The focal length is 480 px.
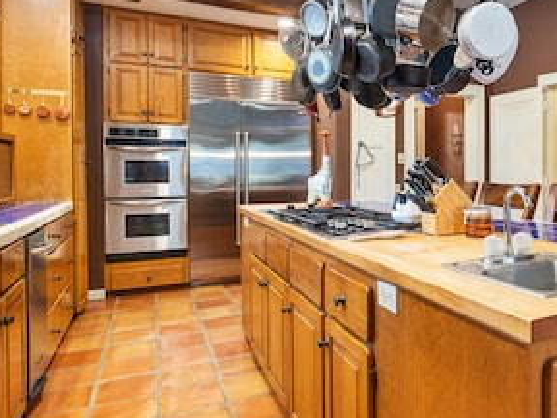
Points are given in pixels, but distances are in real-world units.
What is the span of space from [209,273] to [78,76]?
1.96m

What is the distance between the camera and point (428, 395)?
40.4 inches

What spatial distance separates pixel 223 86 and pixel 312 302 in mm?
3277

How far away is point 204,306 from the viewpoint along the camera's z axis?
4.21 m

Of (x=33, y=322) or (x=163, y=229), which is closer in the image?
(x=33, y=322)

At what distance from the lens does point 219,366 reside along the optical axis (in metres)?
2.97

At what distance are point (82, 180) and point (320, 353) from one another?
3.06 metres

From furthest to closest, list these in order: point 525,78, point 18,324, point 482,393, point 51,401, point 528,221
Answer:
point 525,78 → point 51,401 → point 18,324 → point 528,221 → point 482,393

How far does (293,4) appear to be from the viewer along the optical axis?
409 cm

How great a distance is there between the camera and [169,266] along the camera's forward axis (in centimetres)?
470

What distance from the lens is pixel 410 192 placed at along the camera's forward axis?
6.61ft

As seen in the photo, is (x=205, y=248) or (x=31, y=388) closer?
(x=31, y=388)

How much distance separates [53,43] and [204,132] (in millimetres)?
1292

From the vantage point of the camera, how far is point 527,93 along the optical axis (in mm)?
4162

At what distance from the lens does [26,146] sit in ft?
12.4

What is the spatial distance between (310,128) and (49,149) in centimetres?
211

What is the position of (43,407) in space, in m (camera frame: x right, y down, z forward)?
(-1.02, 0.92, 2.72)

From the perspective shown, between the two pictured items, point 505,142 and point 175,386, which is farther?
point 505,142

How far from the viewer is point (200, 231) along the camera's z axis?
4.71 meters

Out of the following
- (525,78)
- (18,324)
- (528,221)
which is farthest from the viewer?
(525,78)

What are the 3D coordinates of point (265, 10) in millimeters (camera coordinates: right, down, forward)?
(-63, -1700, 4124)

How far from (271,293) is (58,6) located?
270 cm

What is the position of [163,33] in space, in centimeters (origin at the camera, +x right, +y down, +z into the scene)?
(-93, -156, 453)
